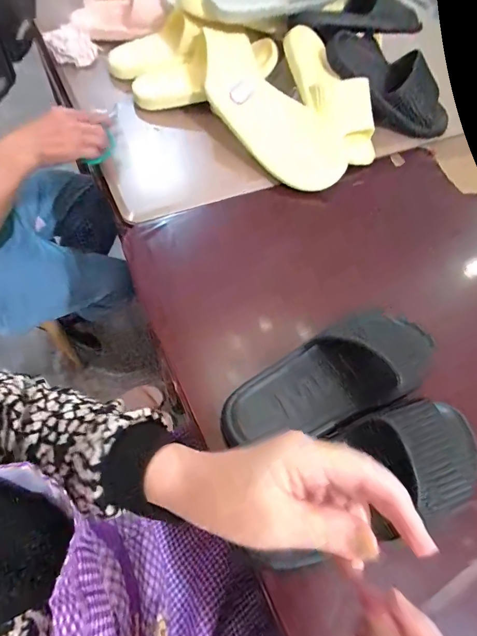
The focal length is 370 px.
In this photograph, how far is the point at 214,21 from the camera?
0.637 metres

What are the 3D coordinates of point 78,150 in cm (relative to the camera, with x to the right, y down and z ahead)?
(-22.1, -23.1, 50.7)

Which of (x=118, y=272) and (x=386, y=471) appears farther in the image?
(x=118, y=272)

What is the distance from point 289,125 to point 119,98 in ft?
1.058

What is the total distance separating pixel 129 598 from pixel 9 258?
2.252ft

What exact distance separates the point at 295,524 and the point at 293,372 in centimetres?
21.8

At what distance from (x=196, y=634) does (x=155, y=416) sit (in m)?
0.349

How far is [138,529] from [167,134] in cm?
63.9

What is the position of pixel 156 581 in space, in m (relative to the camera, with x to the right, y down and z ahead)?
(-0.098, 0.315, 0.440)

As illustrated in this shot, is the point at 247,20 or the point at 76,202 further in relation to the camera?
the point at 76,202

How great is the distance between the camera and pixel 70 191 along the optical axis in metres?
0.847

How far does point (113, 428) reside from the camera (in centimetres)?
26.8

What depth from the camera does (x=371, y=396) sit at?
1.251 feet

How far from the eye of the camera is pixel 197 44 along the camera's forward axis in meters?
0.646

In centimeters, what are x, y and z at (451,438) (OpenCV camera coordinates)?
(24.1, 13.6, 41.7)

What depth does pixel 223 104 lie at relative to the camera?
0.600 metres

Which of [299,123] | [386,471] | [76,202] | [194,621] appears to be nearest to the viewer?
[386,471]

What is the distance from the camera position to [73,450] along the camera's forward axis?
0.921 feet

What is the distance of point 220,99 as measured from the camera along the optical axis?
23.59 inches

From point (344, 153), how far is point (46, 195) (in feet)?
2.149

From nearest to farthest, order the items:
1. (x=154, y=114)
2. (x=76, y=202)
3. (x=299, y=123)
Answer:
(x=299, y=123)
(x=154, y=114)
(x=76, y=202)

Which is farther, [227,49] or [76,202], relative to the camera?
[76,202]

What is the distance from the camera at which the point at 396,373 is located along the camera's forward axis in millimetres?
378
